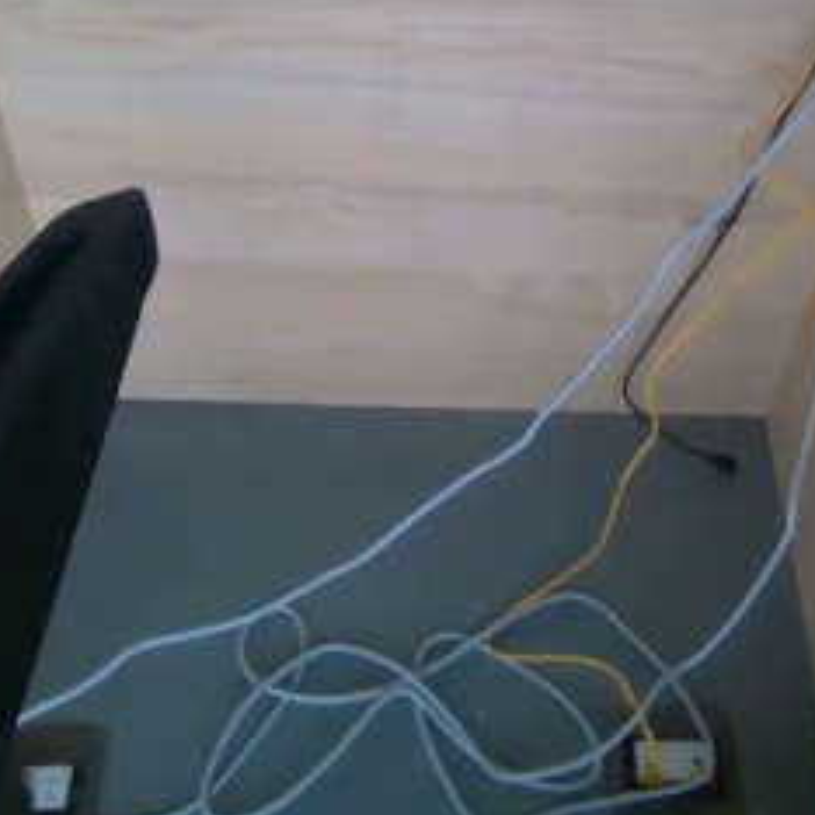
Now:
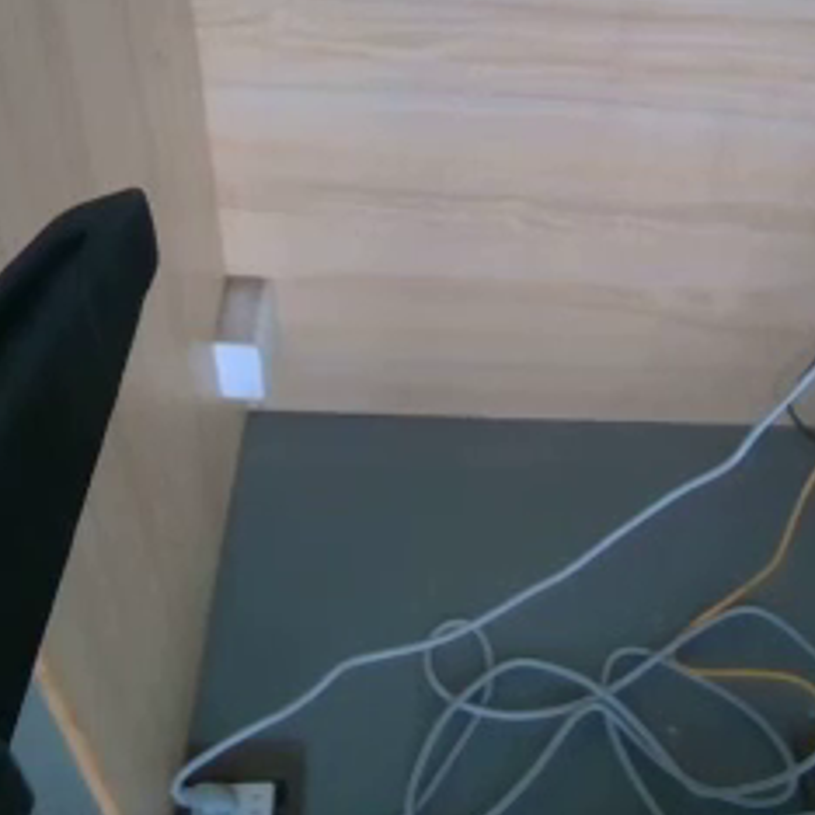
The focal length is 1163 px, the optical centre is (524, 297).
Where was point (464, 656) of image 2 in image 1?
[278, 640]
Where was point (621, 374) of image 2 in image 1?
[456, 360]
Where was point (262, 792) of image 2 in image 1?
[59, 775]
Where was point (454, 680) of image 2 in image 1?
[264, 664]
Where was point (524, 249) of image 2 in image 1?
[335, 232]
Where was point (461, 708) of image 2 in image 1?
[267, 692]
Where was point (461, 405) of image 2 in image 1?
[301, 391]
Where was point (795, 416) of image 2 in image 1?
[632, 403]
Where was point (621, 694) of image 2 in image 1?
[430, 679]
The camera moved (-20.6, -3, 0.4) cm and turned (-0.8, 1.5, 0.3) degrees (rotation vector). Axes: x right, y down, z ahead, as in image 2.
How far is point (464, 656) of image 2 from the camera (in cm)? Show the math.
Same point in image 1: (278, 640)
Lens distortion: small
Without the rotation = (278, 640) rotated by (0.8, -1.5, -0.3) degrees = (249, 626)
Shift in x = 249 - 464 = -215 px
Pixels from centre = 249 - 524 = -275 px
Depth = (focal length × move right - pixels from centre × move ahead) / shift = (1163 × (-20.6) - (-275) × 0.4) / (-215) = (-23957.8 - (-110)) / (-215) = -23847.8 / (-215) = 110.9 cm
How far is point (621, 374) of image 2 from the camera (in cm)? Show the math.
Same point in image 1: (456, 360)
Lens distortion: small
Without the rotation = (456, 360) rotated by (0.8, -1.5, -0.3) degrees = (426, 344)
Shift in x = 426 - 621 = -195 px
Pixels from centre = 426 - 524 = -98 px
Depth = (focal length × move right - pixels from centre × move ahead) / shift = (1163 × (-20.6) - (-98) × 0.4) / (-195) = (-23957.8 - (-39.2)) / (-195) = -23918.6 / (-195) = 122.7 cm
